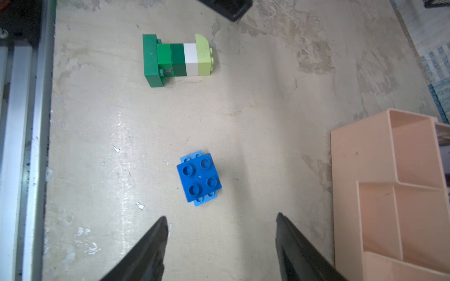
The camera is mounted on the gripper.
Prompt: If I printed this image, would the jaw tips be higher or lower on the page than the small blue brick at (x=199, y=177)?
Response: lower

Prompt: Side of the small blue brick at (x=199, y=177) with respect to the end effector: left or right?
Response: left

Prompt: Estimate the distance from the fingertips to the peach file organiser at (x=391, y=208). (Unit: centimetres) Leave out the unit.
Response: 23.6

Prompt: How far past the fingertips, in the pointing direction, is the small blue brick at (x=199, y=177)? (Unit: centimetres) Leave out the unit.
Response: 4.6

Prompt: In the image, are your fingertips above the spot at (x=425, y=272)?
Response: yes

